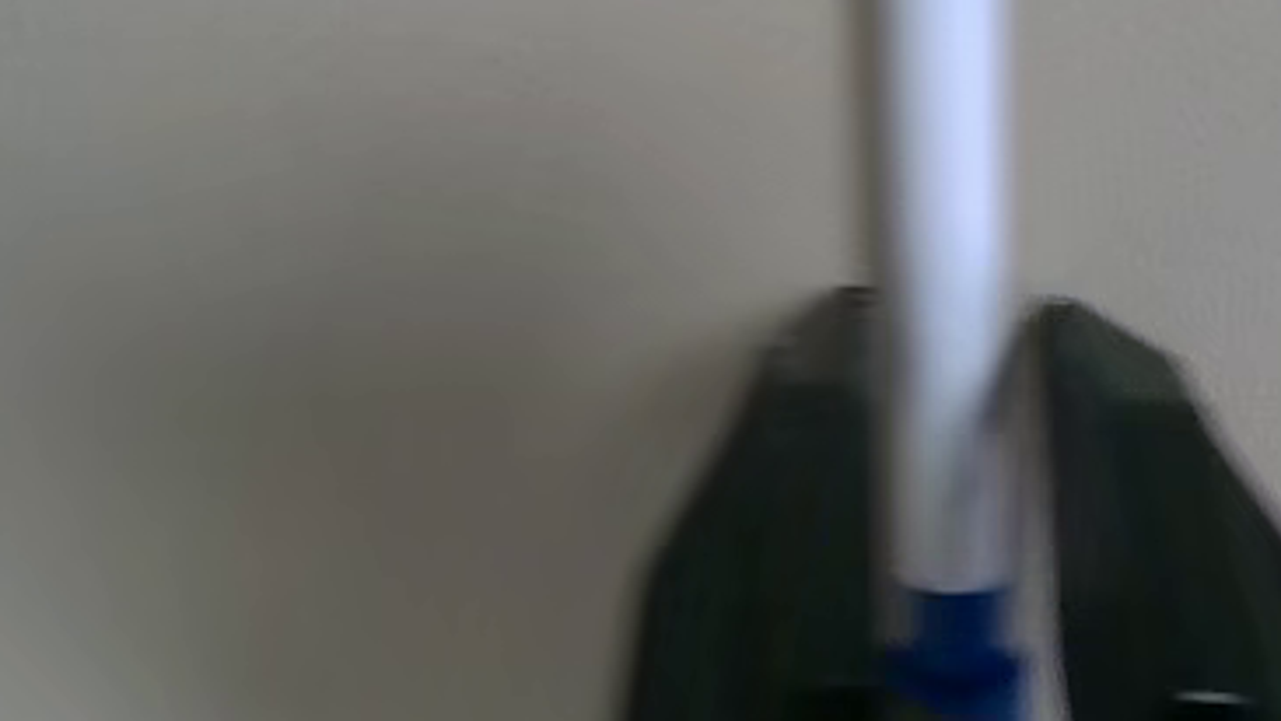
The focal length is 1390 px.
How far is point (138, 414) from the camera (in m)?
0.152
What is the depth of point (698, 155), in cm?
13.0
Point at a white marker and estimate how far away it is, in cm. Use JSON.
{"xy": [936, 180], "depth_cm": 12.3}
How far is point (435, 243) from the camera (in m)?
0.138
